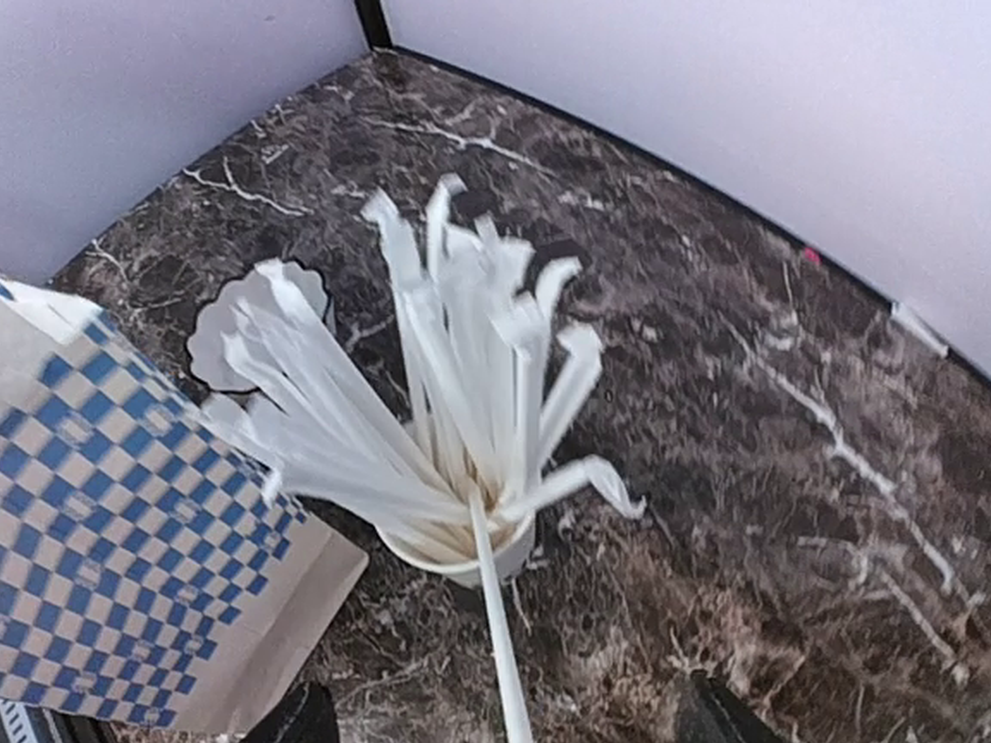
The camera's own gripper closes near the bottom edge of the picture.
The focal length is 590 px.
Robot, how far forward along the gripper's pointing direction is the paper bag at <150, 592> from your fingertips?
0.104 m
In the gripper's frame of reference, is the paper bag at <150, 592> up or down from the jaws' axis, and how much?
0.081 m down
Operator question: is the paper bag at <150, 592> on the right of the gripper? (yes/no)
no
